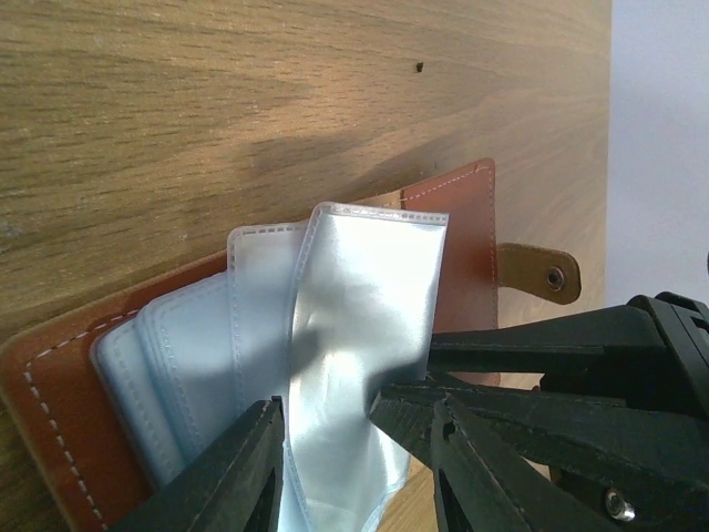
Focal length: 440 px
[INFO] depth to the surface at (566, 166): 31.7 centimetres
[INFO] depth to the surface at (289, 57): 10.3 centimetres
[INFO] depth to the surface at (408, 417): 11.7 centimetres
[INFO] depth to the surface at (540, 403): 10.9 centimetres
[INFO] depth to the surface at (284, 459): 10.5 centimetres
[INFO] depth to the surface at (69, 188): 6.9 centimetres
